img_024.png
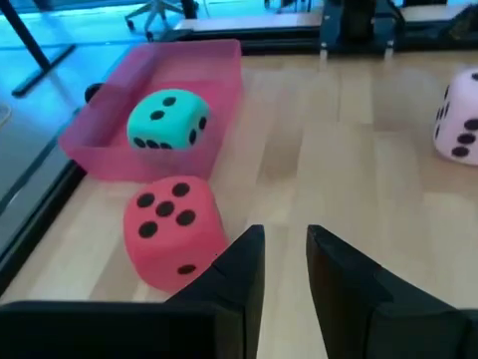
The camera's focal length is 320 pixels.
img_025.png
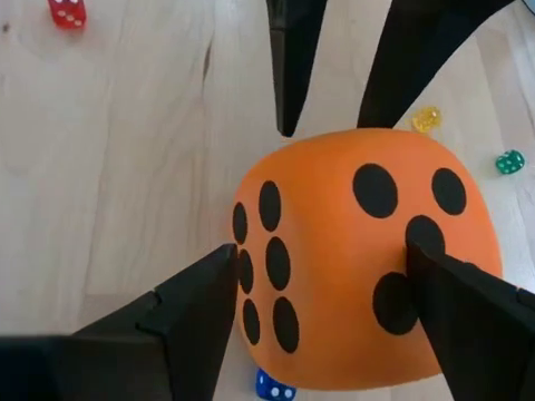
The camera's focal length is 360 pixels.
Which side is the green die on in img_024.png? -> left
